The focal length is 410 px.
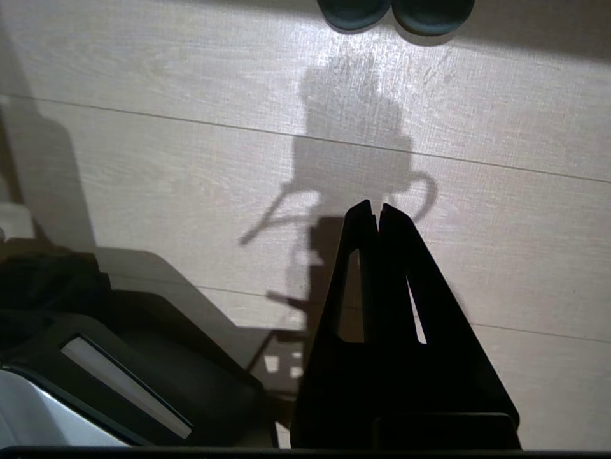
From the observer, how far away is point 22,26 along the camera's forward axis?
46.2 centimetres

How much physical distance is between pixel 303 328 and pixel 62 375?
0.924ft

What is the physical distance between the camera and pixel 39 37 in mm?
463

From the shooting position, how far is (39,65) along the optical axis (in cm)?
47.1

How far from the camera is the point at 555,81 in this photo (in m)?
0.41

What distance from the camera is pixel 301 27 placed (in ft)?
1.41

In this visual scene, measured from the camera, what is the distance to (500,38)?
40.9cm

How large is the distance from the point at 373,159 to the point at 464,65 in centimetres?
13.7

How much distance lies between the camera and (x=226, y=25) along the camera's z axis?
438 mm

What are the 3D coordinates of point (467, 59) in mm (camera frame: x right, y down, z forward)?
(171, -180, 419)

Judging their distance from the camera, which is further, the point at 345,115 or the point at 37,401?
the point at 345,115

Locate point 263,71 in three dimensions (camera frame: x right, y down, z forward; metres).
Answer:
(-0.044, -0.169, 0.446)

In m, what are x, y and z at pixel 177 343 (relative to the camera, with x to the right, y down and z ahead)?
(-0.158, 0.142, 0.526)

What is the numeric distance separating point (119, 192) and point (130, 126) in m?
0.08

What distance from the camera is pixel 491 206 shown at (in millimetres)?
454

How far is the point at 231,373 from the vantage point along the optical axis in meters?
0.55

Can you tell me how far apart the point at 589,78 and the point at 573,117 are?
0.04 metres

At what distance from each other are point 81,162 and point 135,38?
15.3cm

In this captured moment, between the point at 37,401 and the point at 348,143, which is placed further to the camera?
the point at 348,143

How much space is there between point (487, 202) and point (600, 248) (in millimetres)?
150

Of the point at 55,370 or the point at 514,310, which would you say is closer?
the point at 55,370
